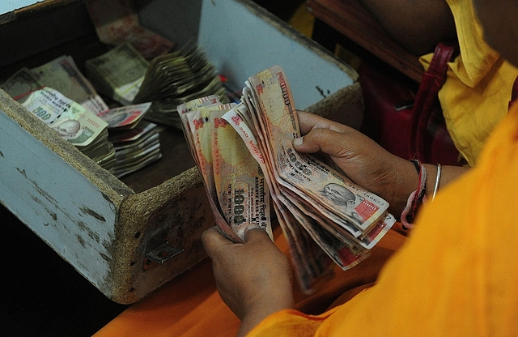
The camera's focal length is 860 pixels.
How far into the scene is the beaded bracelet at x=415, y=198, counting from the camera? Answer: 30.4 inches.
